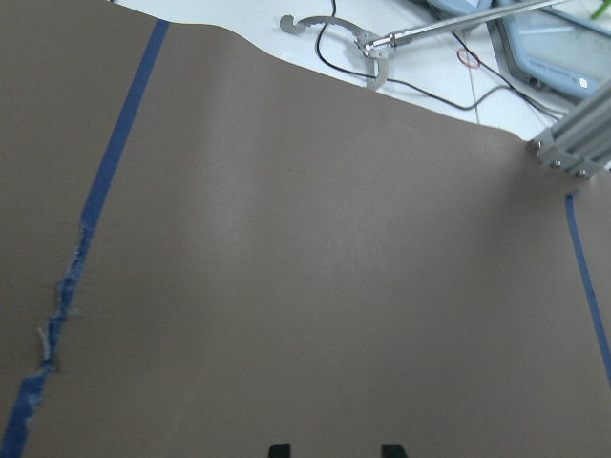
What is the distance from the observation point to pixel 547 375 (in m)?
0.33

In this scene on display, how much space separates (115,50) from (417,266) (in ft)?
0.92

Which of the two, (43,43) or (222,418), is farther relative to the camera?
(43,43)

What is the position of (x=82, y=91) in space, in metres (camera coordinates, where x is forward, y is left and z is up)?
(0.307, 0.155, 0.097)

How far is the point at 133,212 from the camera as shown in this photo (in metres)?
0.28

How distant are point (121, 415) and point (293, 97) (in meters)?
0.27

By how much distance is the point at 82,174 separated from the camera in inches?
10.99

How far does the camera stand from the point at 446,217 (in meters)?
0.37

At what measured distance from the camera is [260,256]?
0.29 meters

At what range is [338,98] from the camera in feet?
1.28

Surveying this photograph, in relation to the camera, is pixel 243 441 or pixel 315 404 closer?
pixel 243 441

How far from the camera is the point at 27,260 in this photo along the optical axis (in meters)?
0.24

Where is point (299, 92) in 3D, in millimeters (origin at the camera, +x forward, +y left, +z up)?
(377, 6, 119)

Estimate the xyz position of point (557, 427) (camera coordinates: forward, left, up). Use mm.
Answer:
(306, -174, -136)

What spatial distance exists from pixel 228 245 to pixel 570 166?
35.5cm

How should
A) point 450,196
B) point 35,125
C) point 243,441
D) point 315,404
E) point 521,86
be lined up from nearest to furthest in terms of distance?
1. point 243,441
2. point 315,404
3. point 35,125
4. point 450,196
5. point 521,86

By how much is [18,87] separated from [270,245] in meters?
0.20

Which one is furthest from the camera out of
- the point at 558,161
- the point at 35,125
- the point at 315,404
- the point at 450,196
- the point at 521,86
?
the point at 521,86

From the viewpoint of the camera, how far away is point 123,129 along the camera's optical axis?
0.30 m

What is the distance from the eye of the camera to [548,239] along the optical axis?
0.40 m

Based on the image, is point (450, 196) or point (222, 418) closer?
point (222, 418)

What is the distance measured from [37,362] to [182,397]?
75mm

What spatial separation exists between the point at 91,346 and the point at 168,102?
18.1 centimetres
